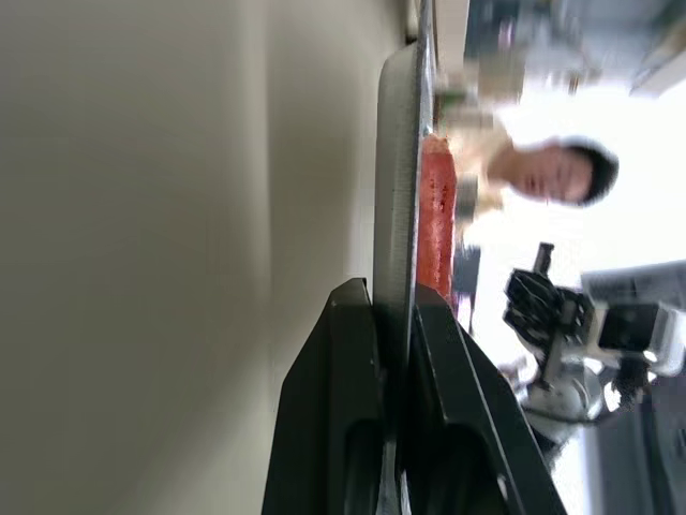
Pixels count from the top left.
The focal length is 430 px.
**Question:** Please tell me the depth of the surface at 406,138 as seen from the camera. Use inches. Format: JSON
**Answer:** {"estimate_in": 2.6}

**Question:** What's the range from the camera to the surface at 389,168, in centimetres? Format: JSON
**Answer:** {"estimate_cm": 6.7}

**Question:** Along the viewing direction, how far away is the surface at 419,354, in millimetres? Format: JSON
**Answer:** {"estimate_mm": 65}

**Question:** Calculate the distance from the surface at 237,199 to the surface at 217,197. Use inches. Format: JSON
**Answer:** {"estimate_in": 0.3}

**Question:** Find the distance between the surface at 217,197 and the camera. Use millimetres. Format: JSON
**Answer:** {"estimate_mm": 95}

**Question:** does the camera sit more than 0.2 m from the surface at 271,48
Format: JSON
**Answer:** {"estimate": false}

